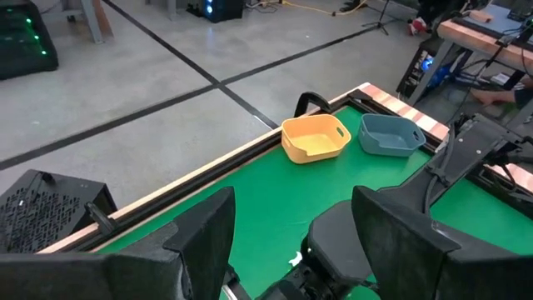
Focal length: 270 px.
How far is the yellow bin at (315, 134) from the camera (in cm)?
67.5
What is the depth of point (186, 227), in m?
0.070
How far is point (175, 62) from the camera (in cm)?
269.6
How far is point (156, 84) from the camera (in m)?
2.384
